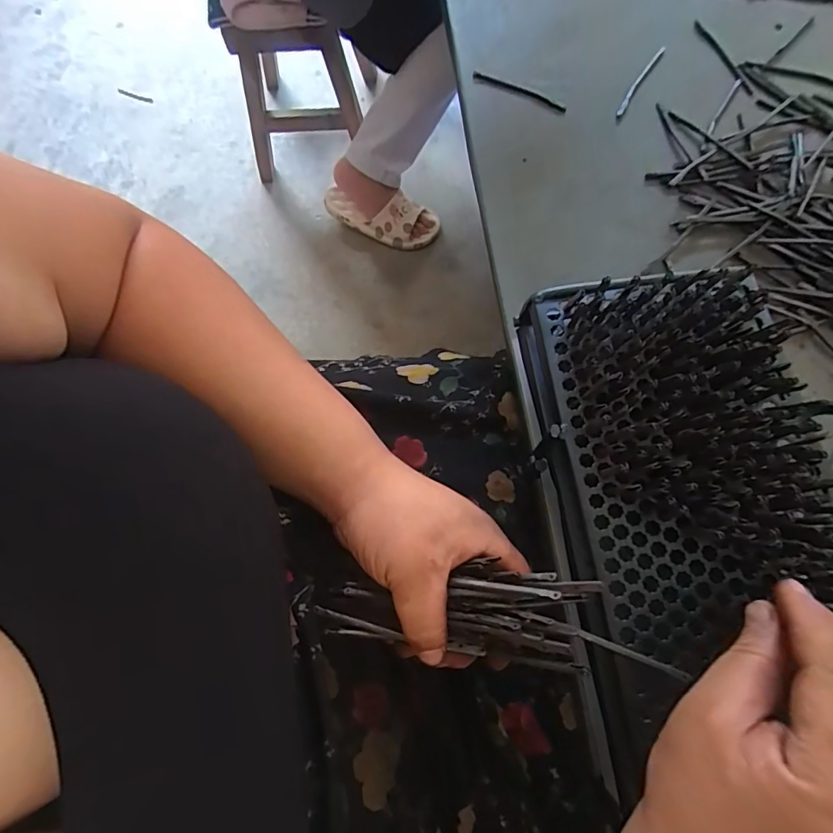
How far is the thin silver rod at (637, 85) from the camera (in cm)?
46.9
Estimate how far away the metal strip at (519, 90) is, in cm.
47.2
